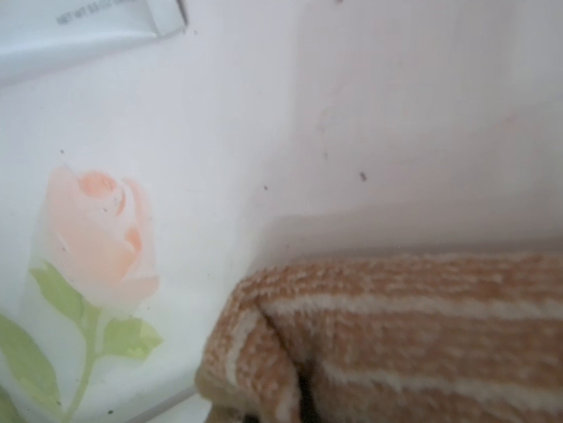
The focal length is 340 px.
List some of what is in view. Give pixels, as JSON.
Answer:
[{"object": "cloth", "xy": [513, 358]}]

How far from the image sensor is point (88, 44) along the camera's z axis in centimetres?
8.5

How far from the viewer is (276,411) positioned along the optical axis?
0.074m

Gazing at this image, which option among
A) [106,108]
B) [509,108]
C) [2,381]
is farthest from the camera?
[2,381]

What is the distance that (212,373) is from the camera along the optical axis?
8.6 cm

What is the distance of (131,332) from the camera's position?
126mm

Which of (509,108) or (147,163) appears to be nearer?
(509,108)

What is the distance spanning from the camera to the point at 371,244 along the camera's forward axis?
0.089m

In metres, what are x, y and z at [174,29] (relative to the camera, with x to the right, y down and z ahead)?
(-0.026, -0.041, 0.080)

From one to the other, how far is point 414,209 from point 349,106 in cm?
2.8

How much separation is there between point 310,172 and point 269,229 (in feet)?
0.064

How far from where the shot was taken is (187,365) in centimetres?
12.5

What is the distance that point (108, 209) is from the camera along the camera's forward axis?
10.7cm

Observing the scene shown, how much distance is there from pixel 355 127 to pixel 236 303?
5.1 centimetres

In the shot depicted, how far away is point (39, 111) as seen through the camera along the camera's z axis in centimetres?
10.0

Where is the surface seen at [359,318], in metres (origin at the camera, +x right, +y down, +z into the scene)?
(0.018, 0.022, 0.079)

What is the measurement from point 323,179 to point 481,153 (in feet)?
0.116

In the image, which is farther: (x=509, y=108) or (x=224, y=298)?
(x=224, y=298)
